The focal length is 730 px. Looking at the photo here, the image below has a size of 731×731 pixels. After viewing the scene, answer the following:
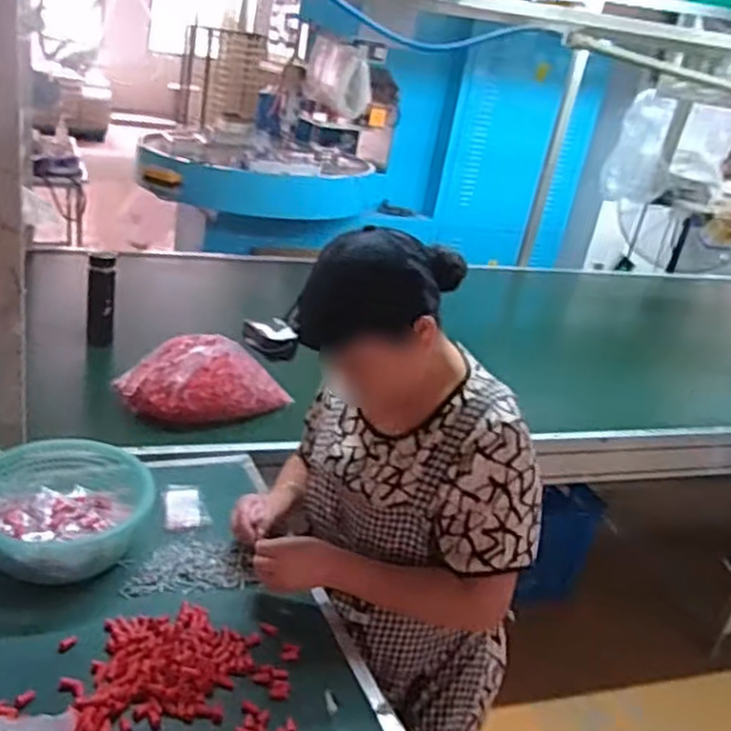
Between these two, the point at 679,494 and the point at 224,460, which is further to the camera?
the point at 679,494

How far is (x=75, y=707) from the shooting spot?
82.4cm

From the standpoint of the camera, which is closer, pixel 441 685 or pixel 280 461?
pixel 441 685

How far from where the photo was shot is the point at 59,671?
87.3 centimetres

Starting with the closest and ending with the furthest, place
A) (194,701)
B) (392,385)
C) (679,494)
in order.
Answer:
(194,701) → (392,385) → (679,494)

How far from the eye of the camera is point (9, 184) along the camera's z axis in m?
1.048

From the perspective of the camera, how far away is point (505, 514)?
3.379 ft

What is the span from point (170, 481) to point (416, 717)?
21.57 inches

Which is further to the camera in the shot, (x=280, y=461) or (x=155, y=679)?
(x=280, y=461)

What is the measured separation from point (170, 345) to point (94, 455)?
401mm

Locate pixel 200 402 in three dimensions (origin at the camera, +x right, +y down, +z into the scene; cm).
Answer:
(-34.1, 7.7, 146.2)

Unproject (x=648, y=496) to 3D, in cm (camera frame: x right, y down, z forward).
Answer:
(83.6, 39.8, 232.2)

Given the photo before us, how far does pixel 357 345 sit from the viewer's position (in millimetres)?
1027

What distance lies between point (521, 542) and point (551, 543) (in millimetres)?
1456

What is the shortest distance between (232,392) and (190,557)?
46.1 centimetres

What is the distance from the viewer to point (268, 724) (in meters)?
0.863

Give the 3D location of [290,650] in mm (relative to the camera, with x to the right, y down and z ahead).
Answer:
(-104, 385, 974)

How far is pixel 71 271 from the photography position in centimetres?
239.5

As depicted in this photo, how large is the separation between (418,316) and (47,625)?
2.136ft

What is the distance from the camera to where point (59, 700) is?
2.769ft

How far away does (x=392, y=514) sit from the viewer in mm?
1071

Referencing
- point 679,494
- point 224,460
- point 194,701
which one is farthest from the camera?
point 679,494

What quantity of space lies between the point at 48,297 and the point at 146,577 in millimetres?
1631
